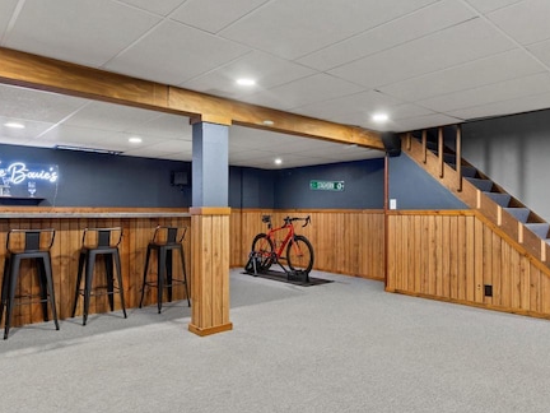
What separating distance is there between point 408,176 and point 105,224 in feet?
13.4

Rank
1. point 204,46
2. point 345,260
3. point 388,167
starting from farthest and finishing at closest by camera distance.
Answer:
point 345,260, point 388,167, point 204,46

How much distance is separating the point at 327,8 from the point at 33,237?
3713 millimetres

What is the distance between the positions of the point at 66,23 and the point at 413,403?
3.16 m

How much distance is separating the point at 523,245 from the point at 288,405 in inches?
139

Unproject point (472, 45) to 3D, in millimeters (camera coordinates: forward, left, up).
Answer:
(2648, -1390, 1131)

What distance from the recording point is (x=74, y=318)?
4.75m

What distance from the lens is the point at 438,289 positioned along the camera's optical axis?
530 cm

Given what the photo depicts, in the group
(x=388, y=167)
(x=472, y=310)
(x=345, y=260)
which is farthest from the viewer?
(x=345, y=260)

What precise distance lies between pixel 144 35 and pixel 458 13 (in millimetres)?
1999

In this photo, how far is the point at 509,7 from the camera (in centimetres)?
212

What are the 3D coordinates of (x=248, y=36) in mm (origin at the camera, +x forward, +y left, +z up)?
(2687, 162, 1132)

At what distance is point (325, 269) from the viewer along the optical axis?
8237mm

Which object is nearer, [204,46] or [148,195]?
[204,46]

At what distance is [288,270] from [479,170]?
13.3 ft

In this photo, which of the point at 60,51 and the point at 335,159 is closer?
the point at 60,51

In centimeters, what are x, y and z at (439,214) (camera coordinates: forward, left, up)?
(531, -228, -11)

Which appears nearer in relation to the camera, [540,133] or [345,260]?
[540,133]

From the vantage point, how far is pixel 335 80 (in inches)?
138

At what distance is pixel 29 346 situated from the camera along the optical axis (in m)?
3.83

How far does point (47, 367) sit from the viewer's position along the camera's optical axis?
3296mm

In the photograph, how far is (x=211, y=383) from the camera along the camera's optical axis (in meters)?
2.88

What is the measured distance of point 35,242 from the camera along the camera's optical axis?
14.3 ft
